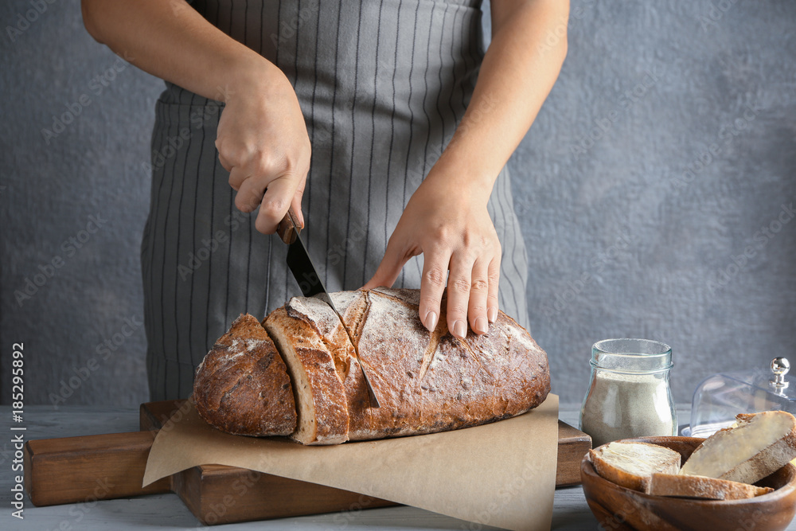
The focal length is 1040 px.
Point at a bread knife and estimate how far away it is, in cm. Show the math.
Pixel: (313, 282)
Opposite edges: (281, 221), (380, 406)
Size in the image = sqrt((380 - 281)^2 + (406 - 221)^2) = 210 px
True size: about 22.0 cm
Distance = focal length * true size / size in the image = 1040 * 22.0 / 210 = 109.0 cm
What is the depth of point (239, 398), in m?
1.02
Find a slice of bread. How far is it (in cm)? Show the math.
Pixel: (703, 488)
Opposite edges: (649, 485), (773, 491)
Size in the image = sqrt((773 - 649)^2 + (491 - 485)^2) = 124 px
True size: about 10.0 cm
Distance = focal length * true size / size in the image = 1040 * 10.0 / 124 = 83.9 cm
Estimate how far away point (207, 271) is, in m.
1.27
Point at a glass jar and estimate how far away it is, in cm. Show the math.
Pixel: (629, 391)
Opposite edges: (616, 439), (641, 339)
Size in the image = sqrt((641 - 616)^2 + (439 - 339)^2) = 103 px
True size: about 10.4 cm
Distance = focal length * true size / size in the image = 1040 * 10.4 / 103 = 105.0 cm
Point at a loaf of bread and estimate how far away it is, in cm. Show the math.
Pixel: (392, 369)
Opposite edges: (197, 374), (548, 367)
Size in the image = sqrt((548 - 197)^2 + (374 - 367)^2) = 351 px
True size: about 35.8 cm
Distance = focal length * true size / size in the image = 1040 * 35.8 / 351 = 106.1 cm
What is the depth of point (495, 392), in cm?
108.5
